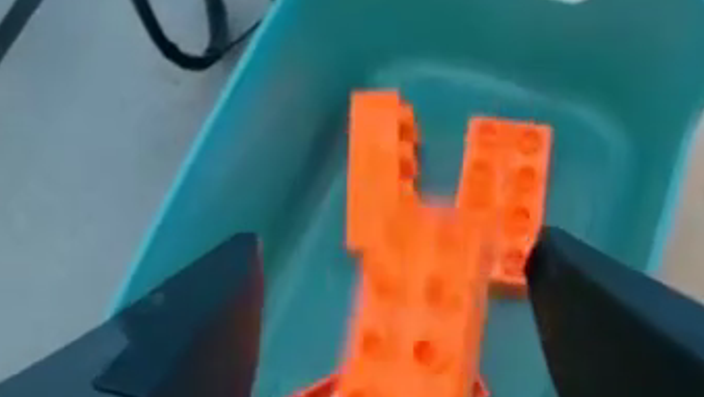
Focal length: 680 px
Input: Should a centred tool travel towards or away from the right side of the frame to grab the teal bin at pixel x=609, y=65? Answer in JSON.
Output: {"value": "towards"}
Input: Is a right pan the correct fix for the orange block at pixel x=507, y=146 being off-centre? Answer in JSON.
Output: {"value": "yes"}
